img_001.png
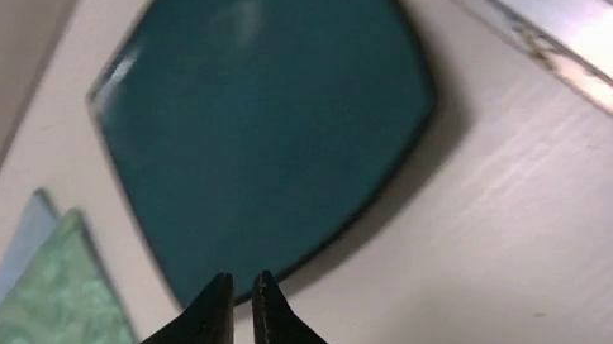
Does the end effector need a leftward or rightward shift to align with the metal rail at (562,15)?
right
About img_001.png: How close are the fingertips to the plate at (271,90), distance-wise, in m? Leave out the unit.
0.120
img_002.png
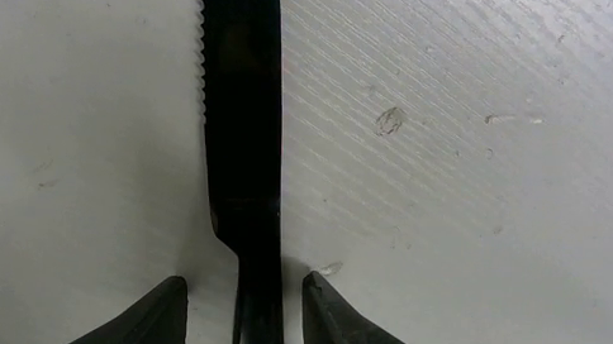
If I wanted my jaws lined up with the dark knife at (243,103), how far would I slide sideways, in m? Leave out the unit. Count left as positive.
-0.001
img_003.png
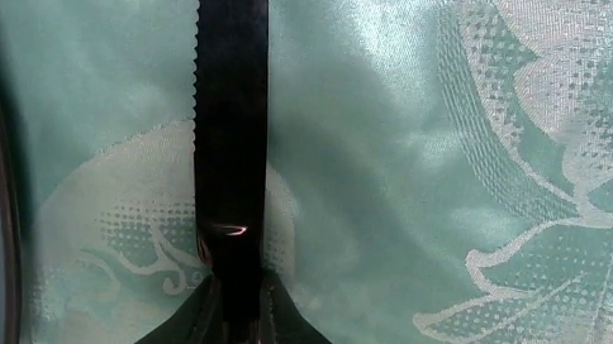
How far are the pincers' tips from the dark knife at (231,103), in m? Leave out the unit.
0.054
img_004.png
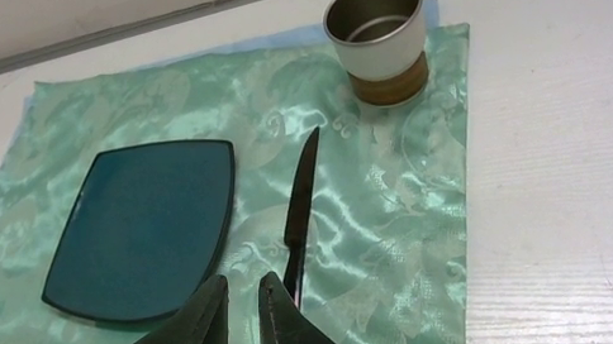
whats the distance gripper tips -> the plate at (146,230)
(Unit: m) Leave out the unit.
0.320
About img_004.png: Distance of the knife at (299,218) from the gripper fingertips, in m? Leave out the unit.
0.266
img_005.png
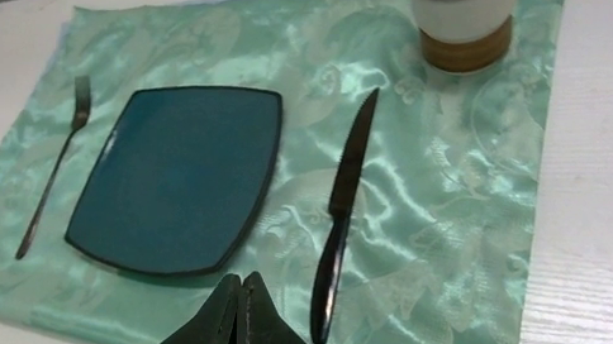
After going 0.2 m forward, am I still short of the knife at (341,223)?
no
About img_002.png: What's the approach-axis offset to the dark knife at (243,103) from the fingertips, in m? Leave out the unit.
0.024
